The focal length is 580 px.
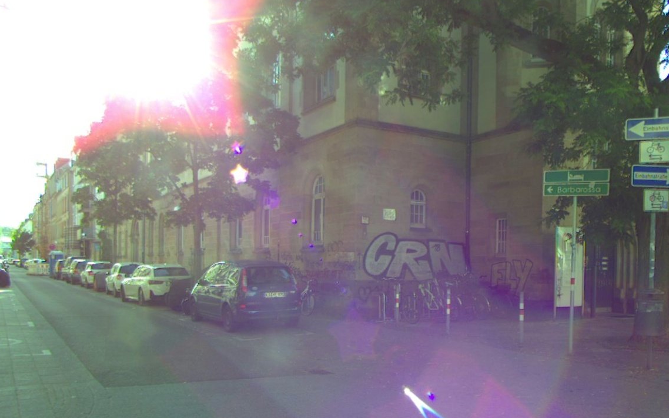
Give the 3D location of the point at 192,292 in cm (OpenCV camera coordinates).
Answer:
(-382, 216, 1536)

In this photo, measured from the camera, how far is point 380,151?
642 inches

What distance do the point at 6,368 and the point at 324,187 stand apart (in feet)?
35.5

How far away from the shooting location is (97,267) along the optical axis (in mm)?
29584

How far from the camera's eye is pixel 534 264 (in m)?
15.4

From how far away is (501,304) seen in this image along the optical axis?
16.1m

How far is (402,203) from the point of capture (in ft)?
54.5

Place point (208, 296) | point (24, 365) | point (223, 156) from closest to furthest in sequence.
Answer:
point (24, 365), point (208, 296), point (223, 156)

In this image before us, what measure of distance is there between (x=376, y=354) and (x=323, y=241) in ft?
25.8

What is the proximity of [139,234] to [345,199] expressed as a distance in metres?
26.0

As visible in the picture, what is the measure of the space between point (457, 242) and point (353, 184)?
4.02 m

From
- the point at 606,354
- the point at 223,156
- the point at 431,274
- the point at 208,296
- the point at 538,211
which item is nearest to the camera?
the point at 606,354

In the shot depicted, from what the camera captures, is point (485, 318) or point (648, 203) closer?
point (648, 203)

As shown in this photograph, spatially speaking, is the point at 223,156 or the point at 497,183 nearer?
the point at 497,183

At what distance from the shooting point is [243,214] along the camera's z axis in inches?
900

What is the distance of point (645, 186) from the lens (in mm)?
8555

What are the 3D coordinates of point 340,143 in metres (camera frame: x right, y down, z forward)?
(0.16, -1.73, 16.38)

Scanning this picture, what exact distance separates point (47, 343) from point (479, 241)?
12.0 meters

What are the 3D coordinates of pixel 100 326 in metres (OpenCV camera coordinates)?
(-4.91, 2.36, 11.91)

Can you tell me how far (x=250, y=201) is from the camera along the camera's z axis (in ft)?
72.4

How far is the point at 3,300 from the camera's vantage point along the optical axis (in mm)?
17251

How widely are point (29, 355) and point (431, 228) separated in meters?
11.6

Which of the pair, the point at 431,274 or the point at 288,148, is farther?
the point at 288,148
